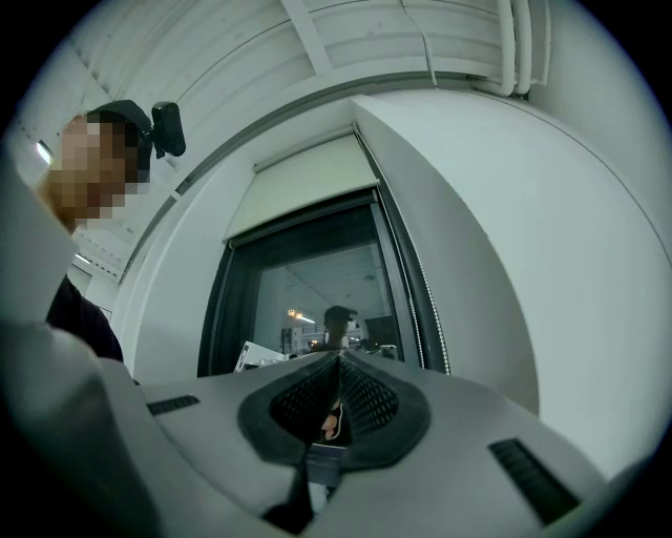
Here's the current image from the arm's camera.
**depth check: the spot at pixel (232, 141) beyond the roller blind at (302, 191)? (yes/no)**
yes

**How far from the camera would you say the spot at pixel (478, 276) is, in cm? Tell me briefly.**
About 13.6 cm from the camera.

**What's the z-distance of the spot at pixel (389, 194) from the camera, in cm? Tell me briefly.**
47.2 cm from the camera.

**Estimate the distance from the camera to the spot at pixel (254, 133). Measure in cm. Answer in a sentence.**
It's 85.1 cm away.

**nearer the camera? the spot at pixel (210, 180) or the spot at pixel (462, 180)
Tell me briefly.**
Looks like the spot at pixel (462, 180).

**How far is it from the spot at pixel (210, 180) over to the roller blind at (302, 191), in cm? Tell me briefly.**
Around 56.2 cm, point to point.

